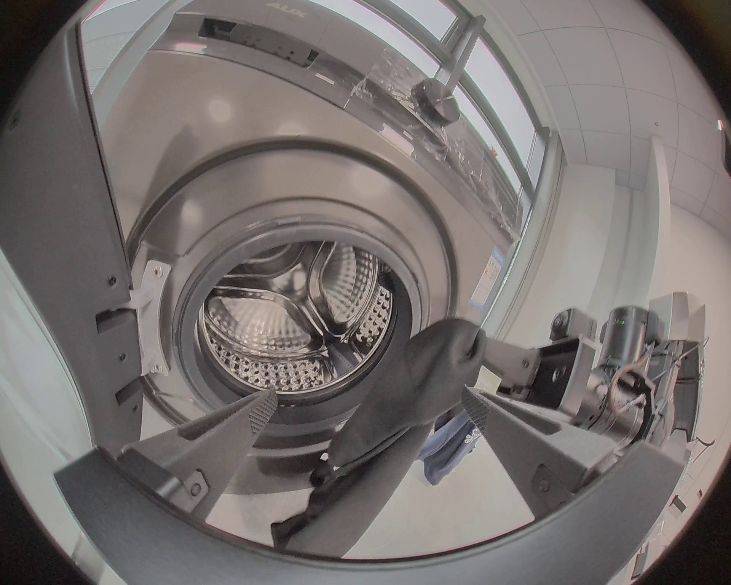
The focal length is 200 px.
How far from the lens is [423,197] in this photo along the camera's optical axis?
208 millimetres

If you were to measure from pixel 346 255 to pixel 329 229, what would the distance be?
1.125 ft

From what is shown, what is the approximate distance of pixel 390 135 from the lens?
0.532ft

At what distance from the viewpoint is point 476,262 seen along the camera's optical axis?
0.958 ft

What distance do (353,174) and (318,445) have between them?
423 mm

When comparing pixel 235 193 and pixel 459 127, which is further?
pixel 459 127

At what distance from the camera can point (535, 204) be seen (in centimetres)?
163.1

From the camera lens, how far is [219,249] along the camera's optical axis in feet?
0.476

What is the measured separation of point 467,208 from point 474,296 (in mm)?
159

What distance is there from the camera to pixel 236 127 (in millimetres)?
110

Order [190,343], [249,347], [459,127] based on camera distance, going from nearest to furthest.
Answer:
[190,343]
[459,127]
[249,347]

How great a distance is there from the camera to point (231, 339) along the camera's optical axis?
1.436 ft

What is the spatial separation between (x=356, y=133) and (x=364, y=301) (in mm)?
461

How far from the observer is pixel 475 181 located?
222 mm

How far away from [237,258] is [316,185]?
98 millimetres

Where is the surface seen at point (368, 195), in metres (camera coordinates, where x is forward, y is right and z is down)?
(0.191, 0.003, -0.098)

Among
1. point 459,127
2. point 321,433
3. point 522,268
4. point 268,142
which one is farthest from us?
point 522,268

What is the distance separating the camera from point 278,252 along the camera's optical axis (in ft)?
1.396

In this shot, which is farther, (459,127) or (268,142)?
(459,127)

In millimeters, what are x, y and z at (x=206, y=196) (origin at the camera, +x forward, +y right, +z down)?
(126, -132, -79)

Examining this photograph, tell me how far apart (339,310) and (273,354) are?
227mm

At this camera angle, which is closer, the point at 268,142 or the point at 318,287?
the point at 268,142

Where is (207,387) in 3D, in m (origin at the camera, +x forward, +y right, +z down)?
(0.184, -0.191, 0.116)
